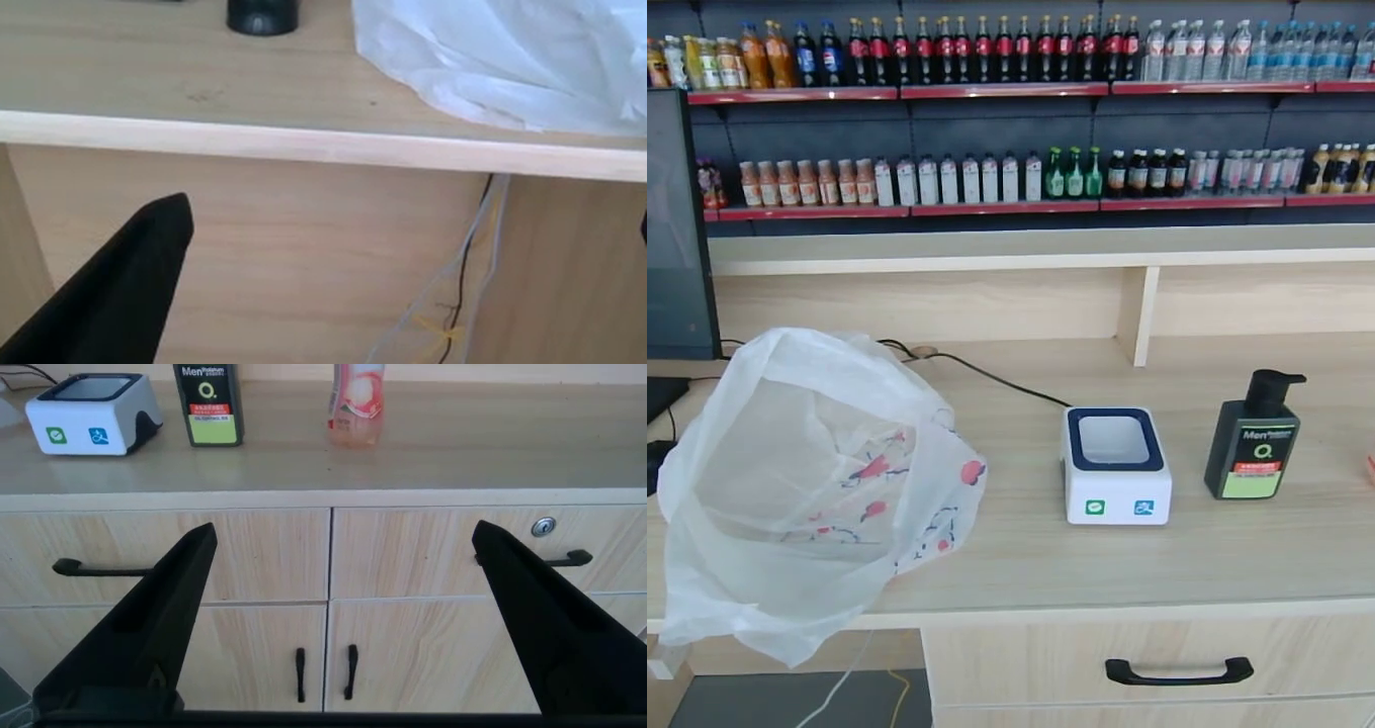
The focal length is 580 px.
larger camera distance the spot at 609,189 or the bag at pixel 592,20: The spot at 609,189.
distance from the bag at pixel 592,20 to the spot at 216,250: 756 mm.
the spot at 288,172 distance from lens: 839 mm.
the spot at 498,349 camera range: 796 mm.
proximity winner the spot at 560,116 vs the spot at 527,352: The spot at 560,116.
depth reading for the spot at 84,38: 404 mm.
depth reading for the spot at 216,250: 921 mm.
